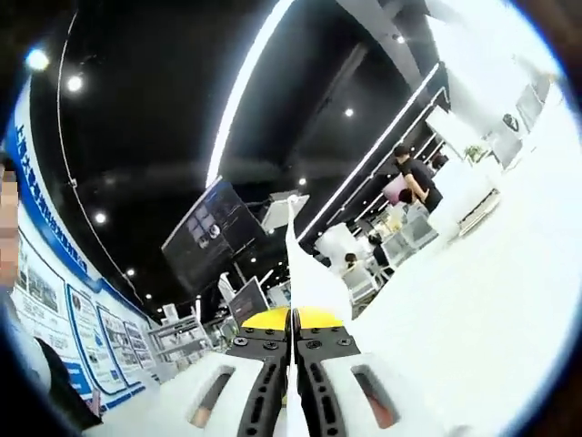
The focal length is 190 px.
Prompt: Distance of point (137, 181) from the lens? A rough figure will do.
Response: 183 cm

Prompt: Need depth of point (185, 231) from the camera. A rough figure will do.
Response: 87 cm

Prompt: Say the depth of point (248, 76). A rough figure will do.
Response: 124 cm

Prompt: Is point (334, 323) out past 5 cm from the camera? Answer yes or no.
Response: Yes

